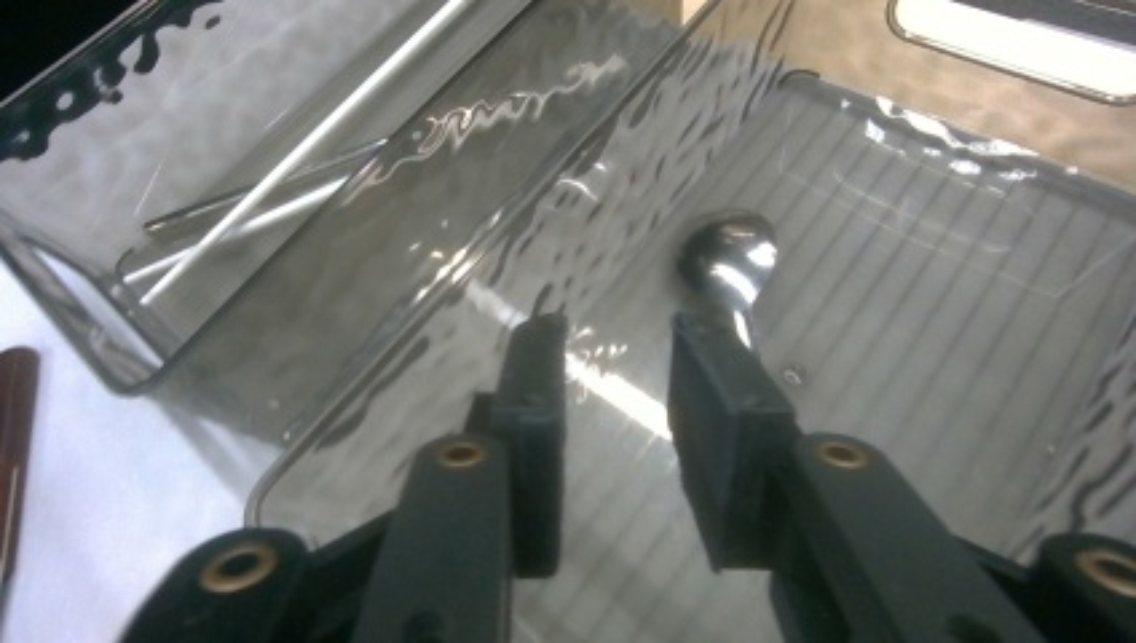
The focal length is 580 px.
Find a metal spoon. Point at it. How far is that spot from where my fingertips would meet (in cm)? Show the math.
Where the fingertips would meet: pixel (613, 356), depth ~ 11.2 cm
Metal spoon: pixel (727, 258), depth ~ 21.4 cm
Ahead = object depth - fingertip depth = 21.4 - 11.2 = 10.2 cm
Right of the fingertips ~ 5.0 cm
Down from the fingertips ~ -3.0 cm
Straight-line distance = sqrt(ahead**2 + right**2 + down**2) = sqrt(10.2**2 + 5.0**2 + (-3.0)**2) = 11.7 cm
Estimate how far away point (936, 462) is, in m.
0.180
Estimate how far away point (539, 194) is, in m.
0.156
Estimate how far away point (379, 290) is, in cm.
20.0
